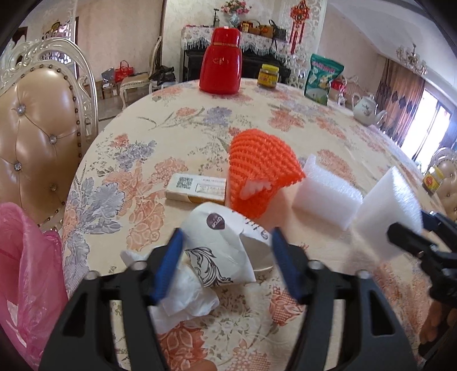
Supposing the image were spun a quarter turn twice, would the yellow-lidded jar lie to the left or right of the white teapot?
=> right
If I poke the left side of the white teapot, as seen in the image, does it move closer to the red thermos?
=> no
When adding a border on one side to centre the green snack pouch, which side gets the border, right or left?
=> right
